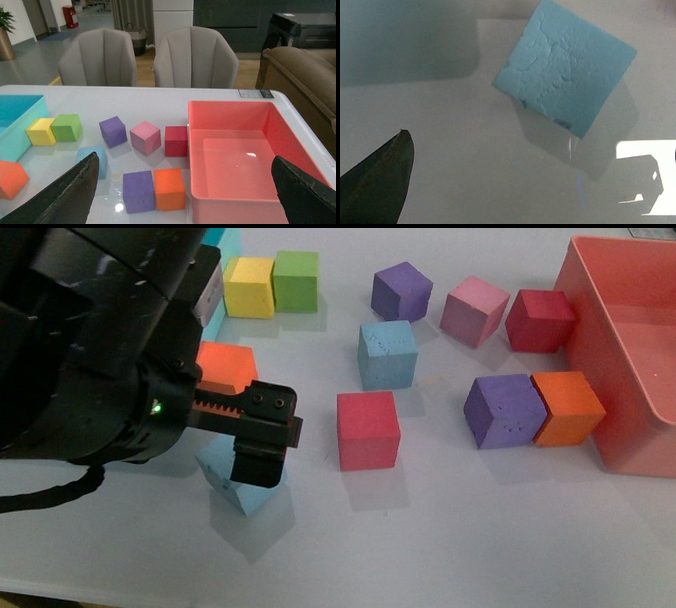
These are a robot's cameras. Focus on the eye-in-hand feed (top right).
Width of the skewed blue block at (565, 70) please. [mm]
It measures about 58 millimetres.
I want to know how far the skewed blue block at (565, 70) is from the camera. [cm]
18.3 centimetres.
